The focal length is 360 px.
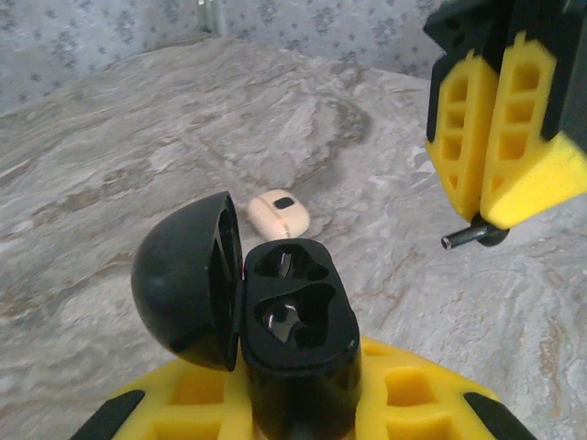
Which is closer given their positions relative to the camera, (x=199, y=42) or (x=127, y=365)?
(x=127, y=365)

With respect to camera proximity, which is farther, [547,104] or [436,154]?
[436,154]

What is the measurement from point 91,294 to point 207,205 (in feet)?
0.802

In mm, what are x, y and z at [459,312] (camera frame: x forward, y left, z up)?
(270, -121, -69)

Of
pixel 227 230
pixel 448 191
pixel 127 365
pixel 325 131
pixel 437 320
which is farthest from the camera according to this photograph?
pixel 325 131

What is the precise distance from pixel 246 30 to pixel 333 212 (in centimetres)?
56.7

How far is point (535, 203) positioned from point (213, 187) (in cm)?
28.8

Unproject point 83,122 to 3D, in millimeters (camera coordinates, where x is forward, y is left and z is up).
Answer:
(440, 265, 121)

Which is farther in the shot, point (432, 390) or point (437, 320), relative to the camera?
point (437, 320)

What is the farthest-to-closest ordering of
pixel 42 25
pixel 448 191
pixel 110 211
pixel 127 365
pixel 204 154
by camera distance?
pixel 42 25
pixel 204 154
pixel 110 211
pixel 127 365
pixel 448 191

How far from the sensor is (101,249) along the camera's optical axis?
300mm

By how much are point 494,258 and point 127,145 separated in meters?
0.396

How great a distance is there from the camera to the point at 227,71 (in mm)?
556

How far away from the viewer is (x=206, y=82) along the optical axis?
0.528 metres

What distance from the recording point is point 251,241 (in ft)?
1.011

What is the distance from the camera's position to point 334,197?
35.6 centimetres

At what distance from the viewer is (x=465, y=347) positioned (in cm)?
24.9

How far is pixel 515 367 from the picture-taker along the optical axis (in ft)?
0.791

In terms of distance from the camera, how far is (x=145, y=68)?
0.555m

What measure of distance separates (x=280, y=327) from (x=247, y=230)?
0.253m

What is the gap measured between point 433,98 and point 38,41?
55.1 cm

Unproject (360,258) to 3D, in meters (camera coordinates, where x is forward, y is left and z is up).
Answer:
(0.304, -0.053, -0.032)

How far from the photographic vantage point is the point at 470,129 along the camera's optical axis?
5.65 inches
